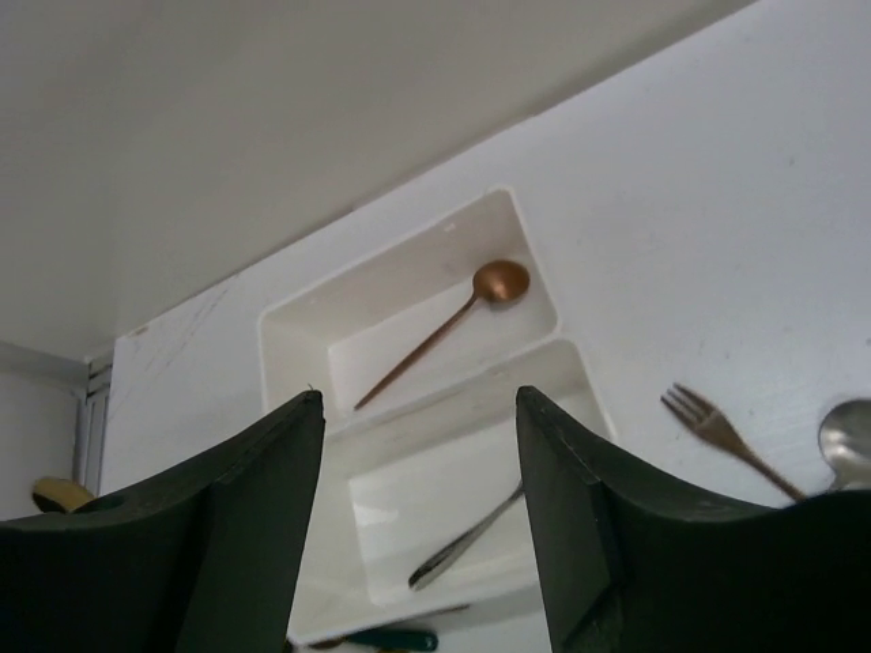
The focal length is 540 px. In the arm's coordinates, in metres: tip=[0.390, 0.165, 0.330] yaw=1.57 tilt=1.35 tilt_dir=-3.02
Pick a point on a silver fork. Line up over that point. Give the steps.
Silver fork: pixel (471, 536)
Spot straight below the gripper: (629, 514)
Offset right in the picture: about -0.124 m
Offset up in the picture: about -0.010 m
Picture right, in the arm's axes = (cos(yaw), sin(yaw)) = (cos(1.57), sin(1.57)) = (0.001, 1.000)
Picture up, in the arm's axes = (-sin(yaw), cos(yaw)) = (-1.000, 0.001)
Move = offset right * picture right + offset up * picture up = -0.124 * (0.001, 1.000) + (-0.010) * (-1.000, 0.001) = (0.010, -0.124) m
New position = tip + move = (0.390, 0.165) + (0.010, -0.124) = (0.400, 0.041) m
Length of the move = sqrt(0.010^2 + (-0.124)^2) = 0.124 m
Already lined up (within 0.02 m)? 0.124 >= 0.02, so no
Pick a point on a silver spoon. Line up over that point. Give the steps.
Silver spoon: pixel (845, 438)
Spot straight below the gripper: (629, 514)
Offset right in the picture: about 0.141 m
Offset up in the picture: about 0.036 m
Picture right, in the arm's axes = (cos(yaw), sin(yaw)) = (cos(1.57), sin(1.57)) = (0.001, 1.000)
Picture up, in the arm's axes = (-sin(yaw), cos(yaw)) = (-1.000, 0.001)
Move = offset right * picture right + offset up * picture up = 0.141 * (0.001, 1.000) + 0.036 * (-1.000, 0.001) = (-0.036, 0.141) m
New position = tip + move = (0.390, 0.165) + (-0.036, 0.141) = (0.354, 0.306) m
Length of the move = sqrt((-0.036)^2 + 0.141^2) = 0.146 m
Already lined up (within 0.02 m)? 0.146 >= 0.02, so no
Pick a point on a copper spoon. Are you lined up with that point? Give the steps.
Copper spoon: pixel (448, 327)
Spot straight below the gripper: (629, 514)
Offset right in the picture: about -0.136 m
Offset up in the picture: about 0.175 m
Picture right, in the arm's axes = (cos(yaw), sin(yaw)) = (cos(1.57), sin(1.57)) = (0.001, 1.000)
Picture up, in the arm's axes = (-sin(yaw), cos(yaw)) = (-1.000, 0.001)
Move = offset right * picture right + offset up * picture up = -0.136 * (0.001, 1.000) + 0.175 * (-1.000, 0.001) = (-0.175, -0.136) m
New position = tip + move = (0.390, 0.165) + (-0.175, -0.136) = (0.215, 0.029) m
Length of the move = sqrt((-0.175)^2 + (-0.136)^2) = 0.222 m
Lined up (within 0.02 m)? 0.222 >= 0.02, so no
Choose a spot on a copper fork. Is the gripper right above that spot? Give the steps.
Copper fork: pixel (715, 430)
Spot straight below the gripper: (629, 514)
Offset right in the picture: about 0.067 m
Offset up in the picture: about 0.051 m
Picture right, in the arm's axes = (cos(yaw), sin(yaw)) = (cos(1.57), sin(1.57)) = (0.001, 1.000)
Picture up, in the arm's axes = (-sin(yaw), cos(yaw)) = (-1.000, 0.001)
Move = offset right * picture right + offset up * picture up = 0.067 * (0.001, 1.000) + 0.051 * (-1.000, 0.001) = (-0.051, 0.067) m
New position = tip + move = (0.390, 0.165) + (-0.051, 0.067) = (0.339, 0.232) m
Length of the move = sqrt((-0.051)^2 + 0.067^2) = 0.084 m
Lined up (within 0.02 m)? 0.084 >= 0.02, so no
